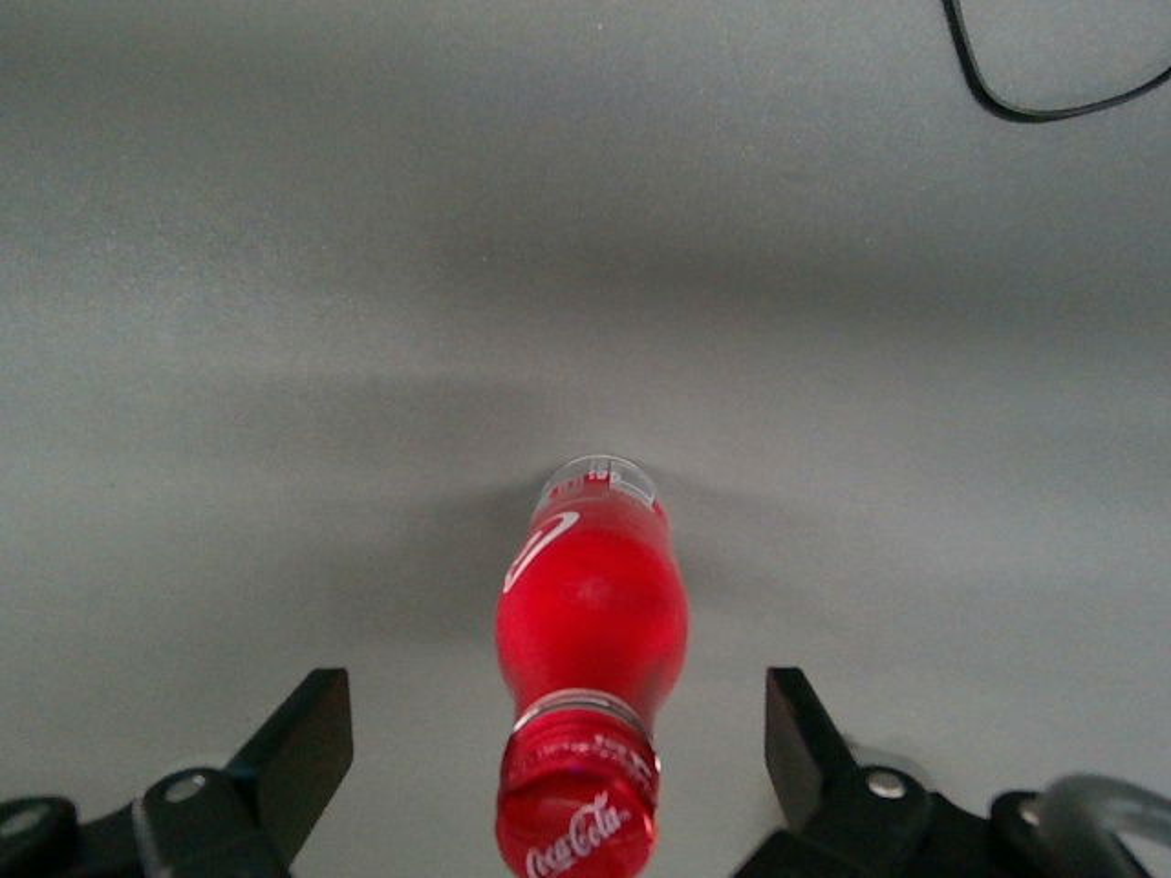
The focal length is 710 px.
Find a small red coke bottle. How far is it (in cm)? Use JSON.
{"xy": [591, 617], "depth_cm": 15.5}
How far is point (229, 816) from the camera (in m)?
0.094
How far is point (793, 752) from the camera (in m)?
0.111
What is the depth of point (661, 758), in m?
0.309
